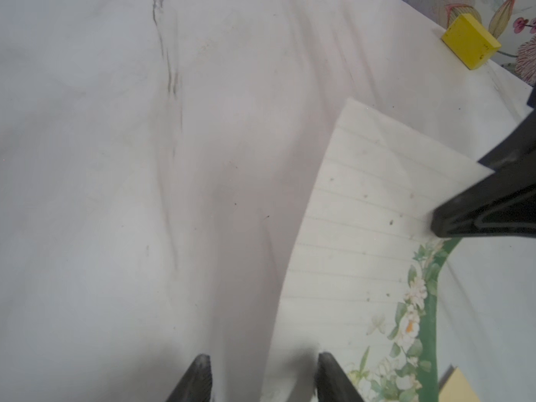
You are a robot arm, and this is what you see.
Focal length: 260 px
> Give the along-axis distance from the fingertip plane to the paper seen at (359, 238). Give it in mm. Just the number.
24
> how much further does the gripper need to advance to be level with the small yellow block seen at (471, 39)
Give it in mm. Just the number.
333
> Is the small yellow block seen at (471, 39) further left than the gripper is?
nope
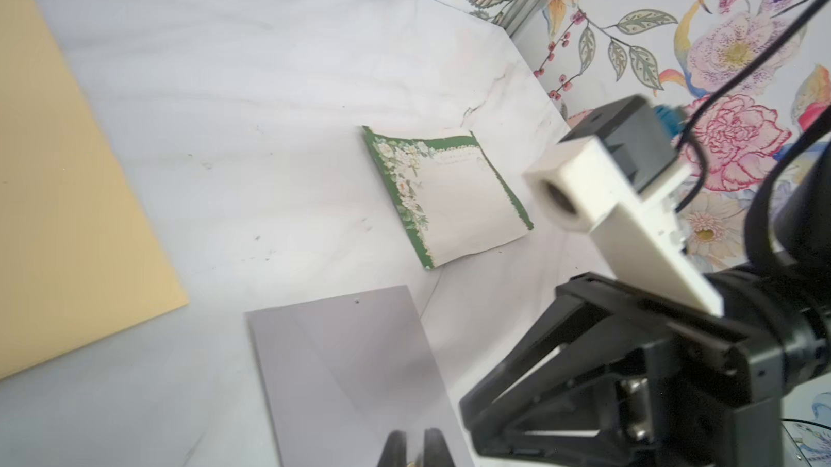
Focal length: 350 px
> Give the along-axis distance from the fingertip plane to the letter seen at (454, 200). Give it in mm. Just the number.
258
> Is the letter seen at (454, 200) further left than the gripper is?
nope
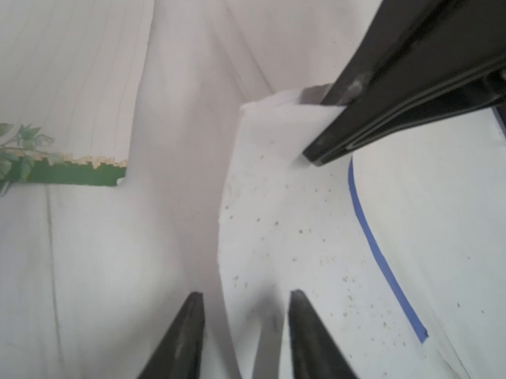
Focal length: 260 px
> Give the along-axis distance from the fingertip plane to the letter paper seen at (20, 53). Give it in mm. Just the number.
74
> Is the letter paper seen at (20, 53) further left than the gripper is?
yep
